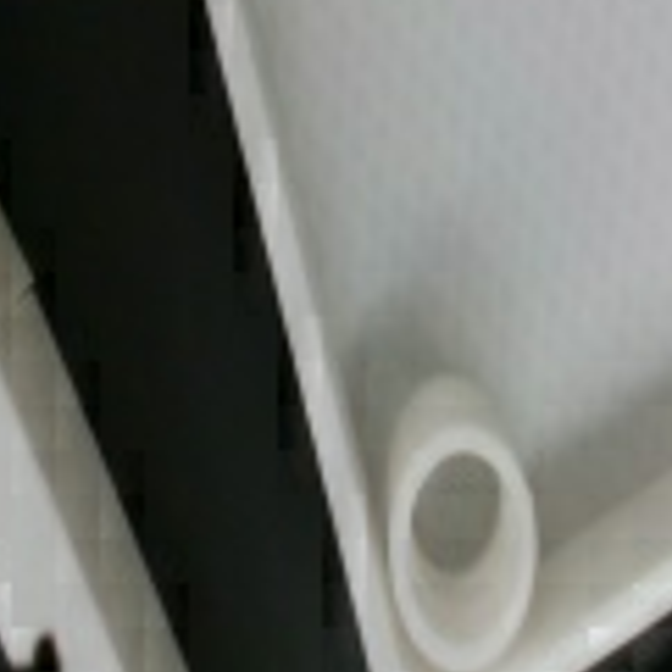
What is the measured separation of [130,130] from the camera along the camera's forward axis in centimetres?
21.3

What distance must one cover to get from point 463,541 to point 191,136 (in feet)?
0.288

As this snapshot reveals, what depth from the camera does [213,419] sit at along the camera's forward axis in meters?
0.221

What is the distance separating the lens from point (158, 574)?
226 millimetres

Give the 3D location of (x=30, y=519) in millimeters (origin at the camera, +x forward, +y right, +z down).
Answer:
(196, -66, 22)

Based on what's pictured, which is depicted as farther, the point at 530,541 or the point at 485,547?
the point at 485,547

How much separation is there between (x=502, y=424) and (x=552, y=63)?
52 millimetres

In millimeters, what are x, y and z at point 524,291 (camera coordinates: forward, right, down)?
(215, 47, -6)

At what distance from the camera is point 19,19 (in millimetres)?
209

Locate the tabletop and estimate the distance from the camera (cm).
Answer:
[524,41], 20.8 cm

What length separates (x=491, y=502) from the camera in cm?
21.9

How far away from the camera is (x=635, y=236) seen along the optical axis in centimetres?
21.4

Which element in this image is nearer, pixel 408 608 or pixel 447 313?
pixel 408 608

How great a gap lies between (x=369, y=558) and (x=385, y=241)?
0.045 metres

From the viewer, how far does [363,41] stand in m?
0.208

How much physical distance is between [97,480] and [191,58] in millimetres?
62

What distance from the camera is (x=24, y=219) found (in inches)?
8.48
